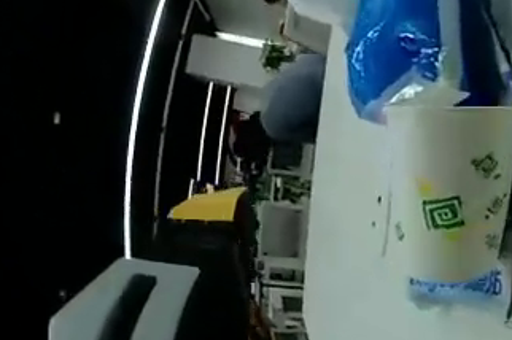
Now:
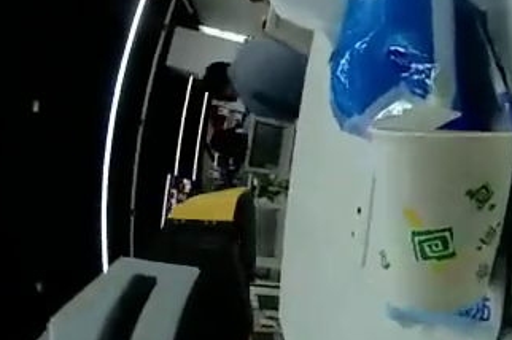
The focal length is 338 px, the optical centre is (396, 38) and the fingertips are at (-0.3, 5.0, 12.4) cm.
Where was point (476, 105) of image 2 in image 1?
[482, 85]
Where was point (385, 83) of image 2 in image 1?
[397, 68]
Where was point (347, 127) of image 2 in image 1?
[364, 115]
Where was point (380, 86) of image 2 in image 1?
[393, 71]
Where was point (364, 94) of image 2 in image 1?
[379, 79]
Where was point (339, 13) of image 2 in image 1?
[352, 7]
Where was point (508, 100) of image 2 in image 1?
out of view
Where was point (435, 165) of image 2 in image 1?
[443, 136]
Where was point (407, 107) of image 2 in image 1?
[418, 89]
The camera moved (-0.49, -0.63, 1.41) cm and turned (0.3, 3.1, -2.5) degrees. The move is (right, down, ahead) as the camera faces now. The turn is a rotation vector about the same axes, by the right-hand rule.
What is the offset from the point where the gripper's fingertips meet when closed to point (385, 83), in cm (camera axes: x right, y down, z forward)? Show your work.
Same point in image 1: (397, 68)
Lens distortion: small
Corrected for the turn = (397, 68) rotated by (-0.3, -3.1, 2.5) degrees = (377, 69)
Shift in y = 69 - 83 = -14 px
Pixels from centre = 69 - 38 = 31 px
Depth = (focal length * move down - pixels from centre * move ahead) / shift = (338 * (-0.63) - 31 * 1.41) / (-14) = (-212.94 - 43.71) / (-14) = -256.65 / (-14) = 18.3 cm
Right of the camera = (x - centre x) * depth / focal length = (385 - 396) * 18.3 / 338 = -0.6 cm
Down from the camera = (y - centre y) * depth / focal length = (83 - 38) * 18.3 / 338 = 2.4 cm
Offset = (right, down, depth) - fingertips = (-0.6, 2.4, 18.3) - (-0.3, 5.0, 12.4) = (-0.3, -2.6, 5.9) cm
Between the fingers? no
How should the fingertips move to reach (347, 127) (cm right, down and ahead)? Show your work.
Same point in image 1: (364, 115)
Lens distortion: too large to triangulate
Depth by eye ~ 22.1 cm
Right of the camera ~ -3.3 cm
Down from the camera ~ 6.1 cm
Offset = (right, down, depth) - fingertips = (-3.3, 6.1, 22.1) - (-0.3, 5.0, 12.4) = (-3.0, 1.1, 9.7) cm
Between the fingers? no
